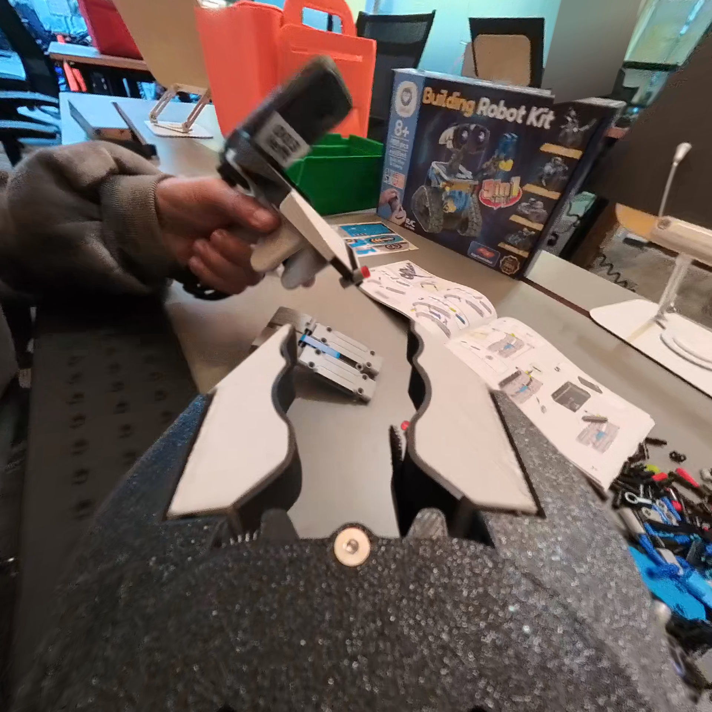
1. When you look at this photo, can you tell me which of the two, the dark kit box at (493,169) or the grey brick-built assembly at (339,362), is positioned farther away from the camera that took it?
the dark kit box
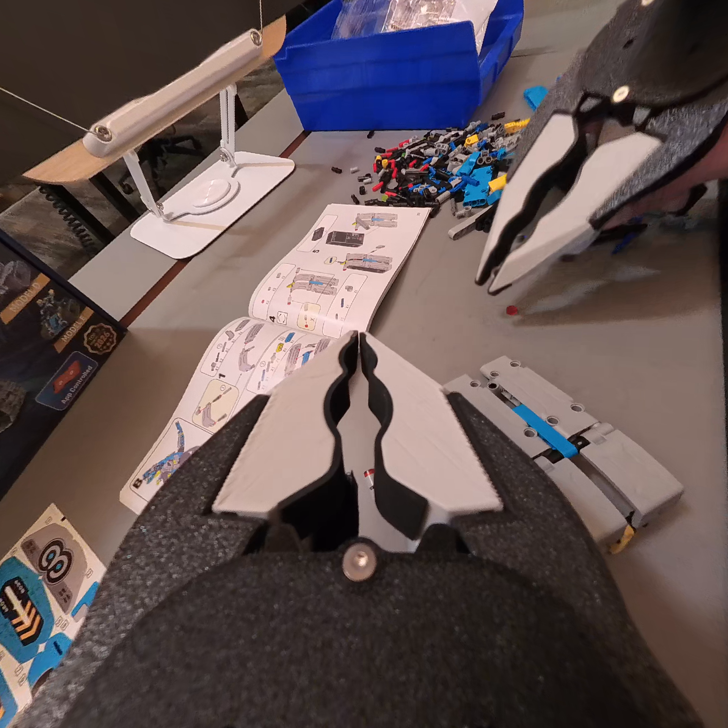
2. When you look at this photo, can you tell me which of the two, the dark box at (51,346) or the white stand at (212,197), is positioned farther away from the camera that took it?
the white stand
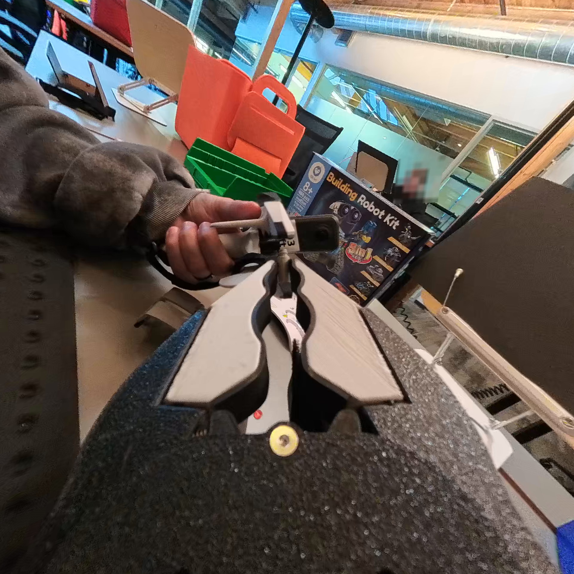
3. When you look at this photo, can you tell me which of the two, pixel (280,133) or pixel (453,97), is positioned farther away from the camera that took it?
pixel (453,97)
